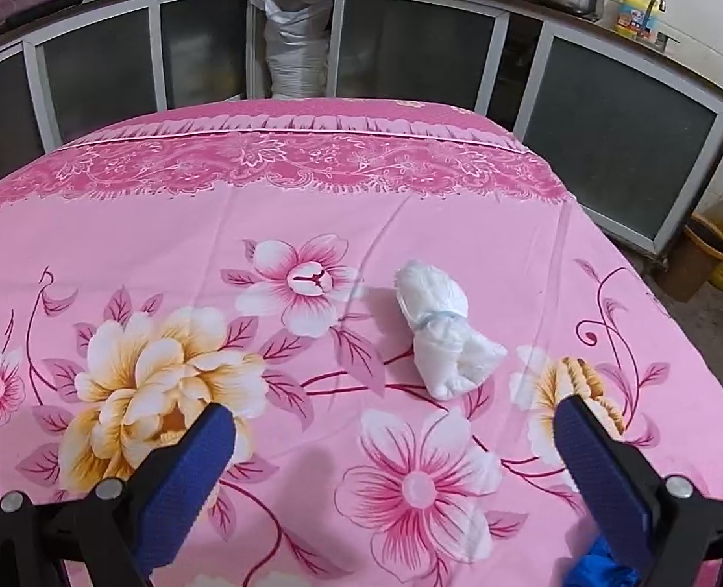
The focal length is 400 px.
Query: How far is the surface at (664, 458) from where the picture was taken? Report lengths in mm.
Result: roughly 189 mm
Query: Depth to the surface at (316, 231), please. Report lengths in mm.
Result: roughly 313 mm
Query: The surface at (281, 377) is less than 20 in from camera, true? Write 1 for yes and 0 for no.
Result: 1
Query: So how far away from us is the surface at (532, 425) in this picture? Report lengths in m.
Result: roughly 0.209 m
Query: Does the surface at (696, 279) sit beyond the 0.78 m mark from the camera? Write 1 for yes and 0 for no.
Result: 1
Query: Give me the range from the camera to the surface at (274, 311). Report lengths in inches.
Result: roughly 9.9 in
